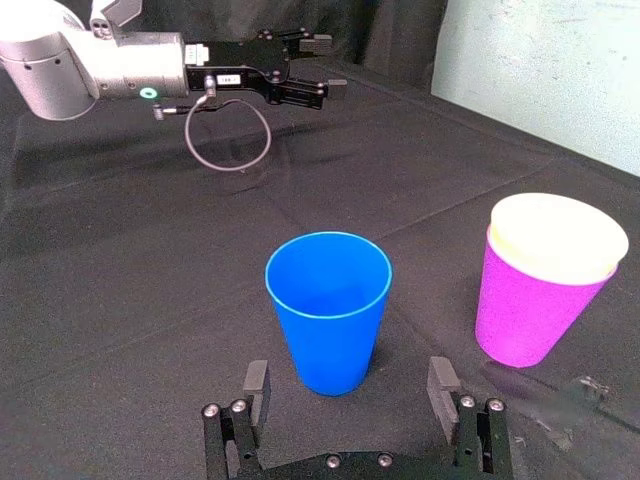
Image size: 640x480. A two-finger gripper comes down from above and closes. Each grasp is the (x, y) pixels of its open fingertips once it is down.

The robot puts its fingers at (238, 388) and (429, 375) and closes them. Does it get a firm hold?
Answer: No

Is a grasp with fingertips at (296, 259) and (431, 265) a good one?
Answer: No

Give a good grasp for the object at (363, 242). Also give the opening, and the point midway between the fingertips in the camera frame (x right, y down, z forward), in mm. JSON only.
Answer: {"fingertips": [[252, 310], [406, 305]], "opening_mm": 85, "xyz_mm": [3, 34, 215]}

